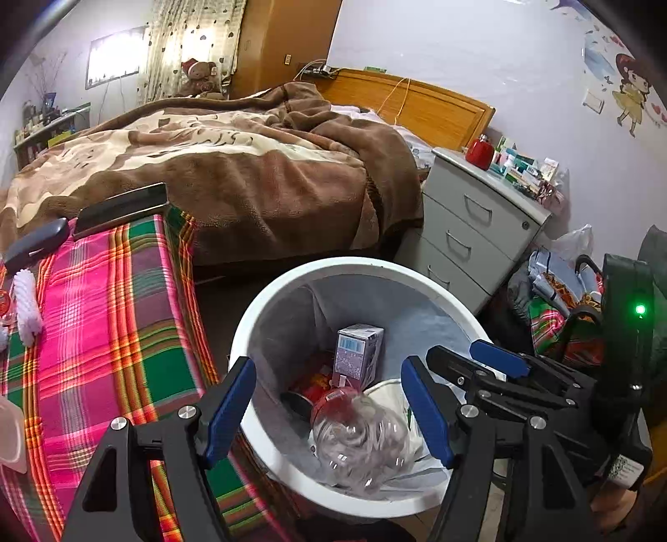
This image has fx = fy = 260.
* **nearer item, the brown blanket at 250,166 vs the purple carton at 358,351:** the purple carton
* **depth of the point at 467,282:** 73.3 cm
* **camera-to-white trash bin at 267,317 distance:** 21.0 cm
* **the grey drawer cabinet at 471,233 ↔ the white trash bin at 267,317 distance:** 68.3 cm
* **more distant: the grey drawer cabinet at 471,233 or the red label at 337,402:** the grey drawer cabinet
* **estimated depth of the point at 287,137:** 73.5 cm
